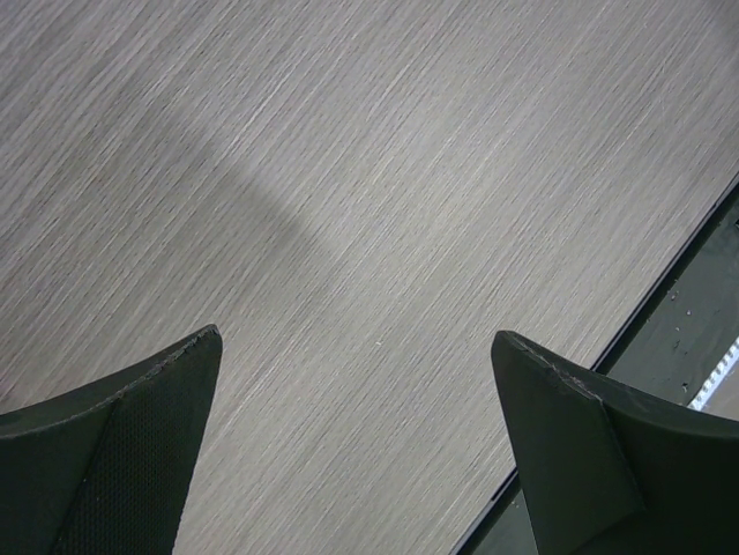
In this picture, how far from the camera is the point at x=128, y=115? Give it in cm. Roughly 24.5 cm.
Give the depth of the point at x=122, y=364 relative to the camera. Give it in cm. Depth: 26.7 cm.
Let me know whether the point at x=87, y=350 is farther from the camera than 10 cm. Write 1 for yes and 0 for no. 1
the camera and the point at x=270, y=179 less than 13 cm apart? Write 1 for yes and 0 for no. 0
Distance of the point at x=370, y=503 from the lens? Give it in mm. It's 341 mm away.
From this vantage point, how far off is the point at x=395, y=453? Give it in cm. It's 34.0 cm away.
